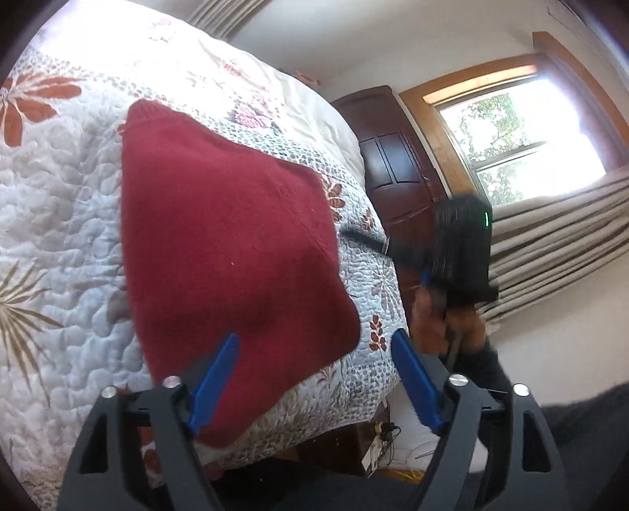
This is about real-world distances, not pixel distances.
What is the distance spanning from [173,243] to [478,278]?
0.244 m

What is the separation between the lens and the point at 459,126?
1.148 m

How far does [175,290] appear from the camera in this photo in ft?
0.449

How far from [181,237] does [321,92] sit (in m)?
2.022

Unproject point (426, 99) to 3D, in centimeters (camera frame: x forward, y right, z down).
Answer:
(116.9, 73.6, -110.8)

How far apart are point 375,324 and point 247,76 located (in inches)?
40.05

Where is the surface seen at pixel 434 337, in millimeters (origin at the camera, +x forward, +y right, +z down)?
(226, 127, 73)

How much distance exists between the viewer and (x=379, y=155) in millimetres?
1223

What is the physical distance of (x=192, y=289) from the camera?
0.474 ft

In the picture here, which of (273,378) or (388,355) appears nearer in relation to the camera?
(273,378)

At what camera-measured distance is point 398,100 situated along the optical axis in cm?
125.1

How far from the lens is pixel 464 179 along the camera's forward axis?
1.061 metres

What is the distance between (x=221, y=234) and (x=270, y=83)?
101.1 cm

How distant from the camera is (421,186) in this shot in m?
1.123

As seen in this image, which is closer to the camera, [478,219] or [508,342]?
[478,219]

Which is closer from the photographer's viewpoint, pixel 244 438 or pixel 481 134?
pixel 244 438

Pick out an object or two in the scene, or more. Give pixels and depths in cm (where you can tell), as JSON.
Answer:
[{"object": "wooden wardrobe", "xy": [389, 157], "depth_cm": 120.3}, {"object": "quilted floral bedspread", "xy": [63, 220]}, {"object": "red knit garment", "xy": [232, 243], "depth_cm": 17.5}]

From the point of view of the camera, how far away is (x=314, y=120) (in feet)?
3.119
